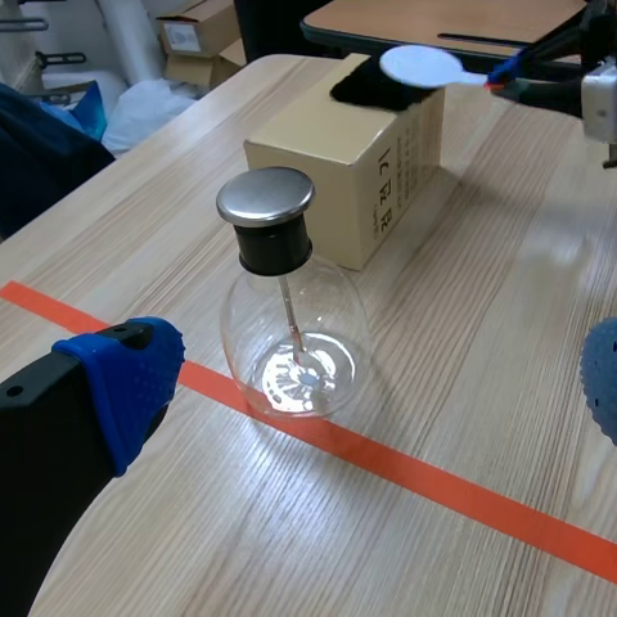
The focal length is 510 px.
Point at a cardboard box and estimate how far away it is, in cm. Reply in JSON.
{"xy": [351, 129], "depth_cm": 38.0}
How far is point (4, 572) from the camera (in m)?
0.068
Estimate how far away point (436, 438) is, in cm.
32.1
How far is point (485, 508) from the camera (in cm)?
28.8
